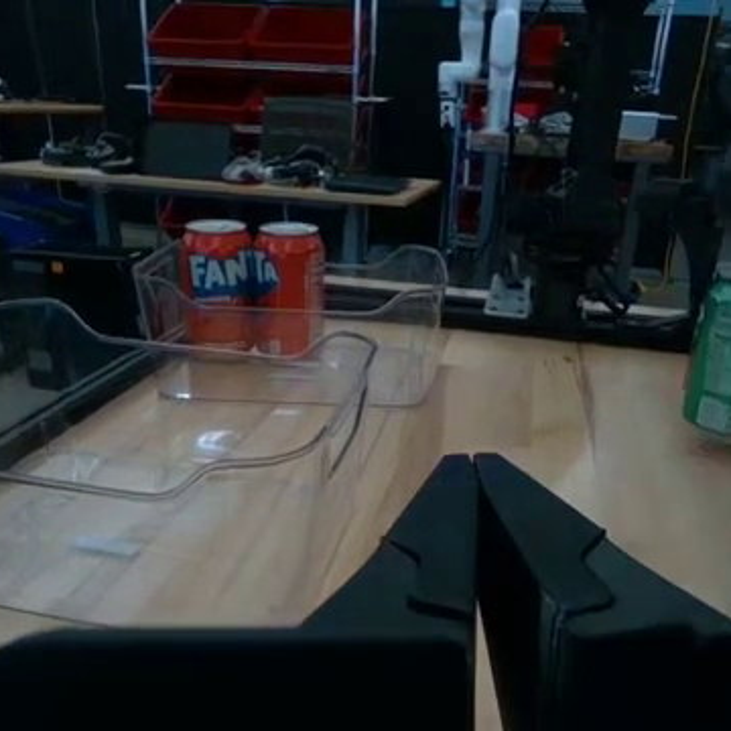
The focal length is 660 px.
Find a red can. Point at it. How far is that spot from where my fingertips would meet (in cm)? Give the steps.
Where the fingertips would meet: at (465, 488), depth ≈ 11.0 cm
Red can: at (289, 244), depth ≈ 60.1 cm
Forward = object depth − fingertip depth = 60.1 − 11.0 = 49.1 cm
Right of the fingertips ≈ -11.5 cm
Down from the fingertips ≈ -13.7 cm
Distance = √(forward² + right² + down²) = √(49.1² + (-11.5)² + (-13.7)²) = 52.3 cm
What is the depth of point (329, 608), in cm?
6.2
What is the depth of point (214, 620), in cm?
32.2
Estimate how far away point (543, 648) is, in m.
0.065
